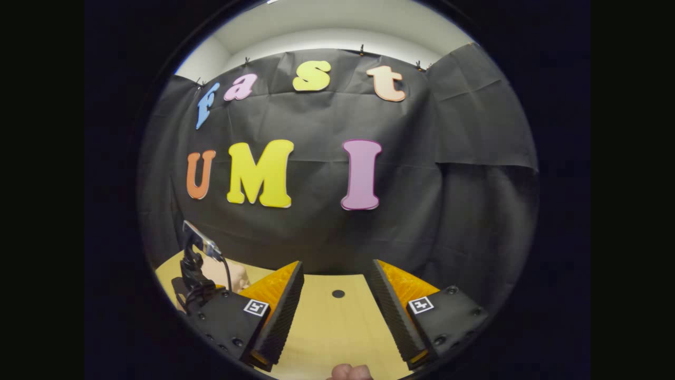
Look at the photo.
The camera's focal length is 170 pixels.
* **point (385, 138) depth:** 26.9 inches
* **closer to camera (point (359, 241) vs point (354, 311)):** point (354, 311)
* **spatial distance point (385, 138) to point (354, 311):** 32.0 inches
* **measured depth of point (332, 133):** 26.5 inches
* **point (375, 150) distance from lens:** 26.8 inches
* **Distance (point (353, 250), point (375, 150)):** 20.1 inches
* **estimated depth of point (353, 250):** 30.1 inches
